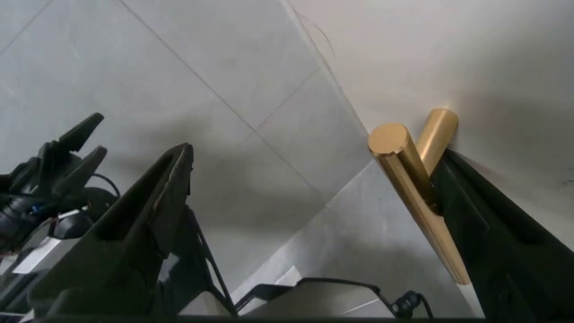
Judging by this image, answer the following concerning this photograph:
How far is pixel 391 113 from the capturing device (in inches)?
15.55

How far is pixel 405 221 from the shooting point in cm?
78.2

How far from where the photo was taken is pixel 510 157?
24.7cm

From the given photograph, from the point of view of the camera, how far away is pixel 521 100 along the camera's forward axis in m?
0.195

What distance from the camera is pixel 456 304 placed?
2.077 feet

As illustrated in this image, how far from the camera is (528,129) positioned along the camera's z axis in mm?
209

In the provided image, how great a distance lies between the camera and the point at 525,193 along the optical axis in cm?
26.3

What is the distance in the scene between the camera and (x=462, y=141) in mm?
293

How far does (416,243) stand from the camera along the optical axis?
739mm
